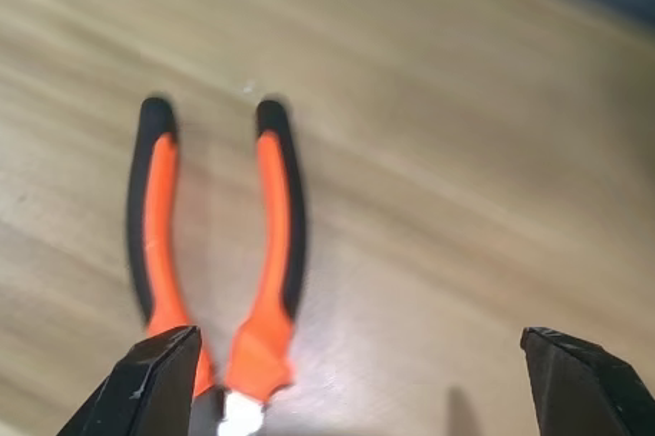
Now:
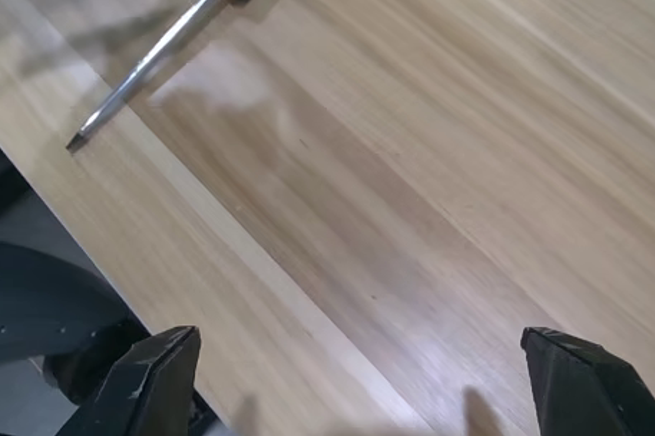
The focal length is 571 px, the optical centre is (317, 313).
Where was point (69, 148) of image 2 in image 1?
out of view
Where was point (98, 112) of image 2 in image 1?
out of view
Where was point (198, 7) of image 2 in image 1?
out of view
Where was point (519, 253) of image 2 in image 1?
[74, 227]
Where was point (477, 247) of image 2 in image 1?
[30, 234]
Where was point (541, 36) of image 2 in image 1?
[46, 7]
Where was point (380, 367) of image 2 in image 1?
out of view
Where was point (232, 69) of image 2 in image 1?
out of view
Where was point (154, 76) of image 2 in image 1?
out of view
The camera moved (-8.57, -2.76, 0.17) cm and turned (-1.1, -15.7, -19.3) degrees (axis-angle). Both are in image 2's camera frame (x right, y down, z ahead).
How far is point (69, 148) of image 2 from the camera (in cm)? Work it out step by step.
Same point in image 1: out of view, so can't triangulate
Depth by eye ~ 24.5 cm
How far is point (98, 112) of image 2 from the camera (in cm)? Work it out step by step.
Same point in image 1: out of view, so can't triangulate
Depth by eye ~ 24.5 cm
